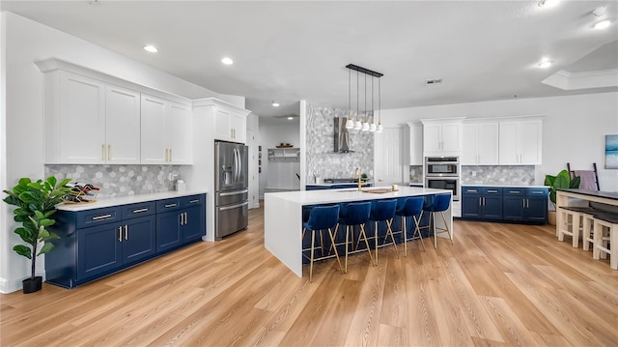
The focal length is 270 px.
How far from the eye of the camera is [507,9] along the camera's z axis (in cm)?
269

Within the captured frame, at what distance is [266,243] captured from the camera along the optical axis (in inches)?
165

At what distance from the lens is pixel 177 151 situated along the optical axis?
443 centimetres

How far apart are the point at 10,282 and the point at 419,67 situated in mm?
5743

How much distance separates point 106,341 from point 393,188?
389cm

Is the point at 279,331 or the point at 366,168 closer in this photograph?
the point at 279,331

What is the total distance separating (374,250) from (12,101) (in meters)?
4.63

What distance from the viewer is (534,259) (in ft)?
12.1

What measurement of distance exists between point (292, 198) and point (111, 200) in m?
2.23

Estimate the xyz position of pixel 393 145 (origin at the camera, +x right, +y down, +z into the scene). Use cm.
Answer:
(228, -75, 728)

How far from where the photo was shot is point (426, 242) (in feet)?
15.0

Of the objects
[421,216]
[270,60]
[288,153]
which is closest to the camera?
[270,60]

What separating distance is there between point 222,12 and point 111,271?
314 centimetres

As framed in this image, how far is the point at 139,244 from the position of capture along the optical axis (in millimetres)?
3441

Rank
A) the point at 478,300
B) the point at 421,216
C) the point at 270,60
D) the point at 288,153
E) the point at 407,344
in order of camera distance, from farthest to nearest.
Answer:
the point at 288,153 > the point at 421,216 > the point at 270,60 > the point at 478,300 > the point at 407,344

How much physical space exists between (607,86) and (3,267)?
9527mm

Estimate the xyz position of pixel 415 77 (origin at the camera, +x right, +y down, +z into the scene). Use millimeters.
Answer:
(1888, -1691, 4781)

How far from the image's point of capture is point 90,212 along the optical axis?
9.43 feet

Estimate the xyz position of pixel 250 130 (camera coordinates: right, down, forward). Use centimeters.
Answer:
(-170, -126, 786)

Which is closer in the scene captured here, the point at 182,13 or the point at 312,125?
the point at 182,13

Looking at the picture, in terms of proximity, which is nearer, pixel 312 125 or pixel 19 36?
pixel 19 36

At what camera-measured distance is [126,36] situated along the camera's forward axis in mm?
3242

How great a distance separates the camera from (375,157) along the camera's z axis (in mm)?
7344
